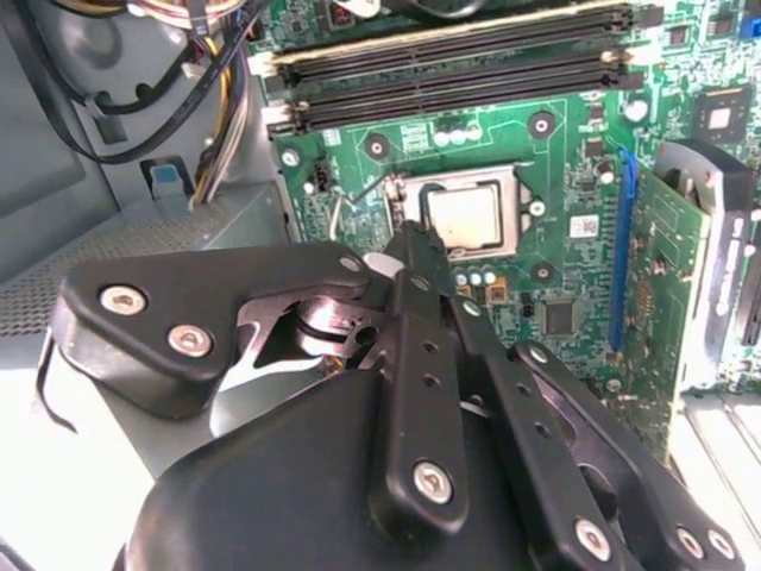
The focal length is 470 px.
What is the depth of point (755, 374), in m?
0.258
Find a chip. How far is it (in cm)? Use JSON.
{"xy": [722, 110], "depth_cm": 19.5}
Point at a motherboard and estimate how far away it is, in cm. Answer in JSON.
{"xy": [511, 127], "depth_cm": 21.2}
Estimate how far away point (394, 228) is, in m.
0.242
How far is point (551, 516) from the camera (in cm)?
6.7
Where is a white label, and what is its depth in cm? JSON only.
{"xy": [585, 226], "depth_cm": 23.0}
